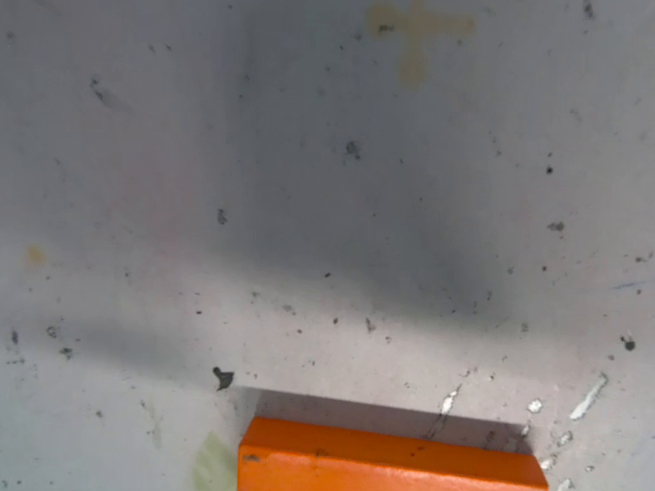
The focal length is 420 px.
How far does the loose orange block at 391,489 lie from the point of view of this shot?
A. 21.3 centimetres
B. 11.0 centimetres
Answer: B. 11.0 centimetres
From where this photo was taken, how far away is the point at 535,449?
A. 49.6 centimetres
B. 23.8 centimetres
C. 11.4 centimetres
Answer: C. 11.4 centimetres
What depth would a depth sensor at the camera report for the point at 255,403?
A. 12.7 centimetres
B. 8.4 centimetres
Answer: A. 12.7 centimetres
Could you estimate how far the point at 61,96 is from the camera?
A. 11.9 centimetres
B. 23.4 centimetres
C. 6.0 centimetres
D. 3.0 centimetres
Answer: A. 11.9 centimetres
